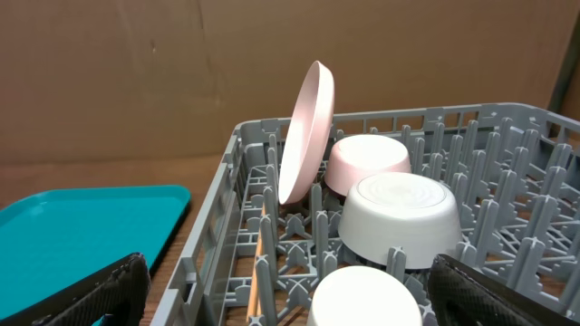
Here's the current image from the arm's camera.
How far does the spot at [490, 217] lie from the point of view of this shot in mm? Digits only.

268

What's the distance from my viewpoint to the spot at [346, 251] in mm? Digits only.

315

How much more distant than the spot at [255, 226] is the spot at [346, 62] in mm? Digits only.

184

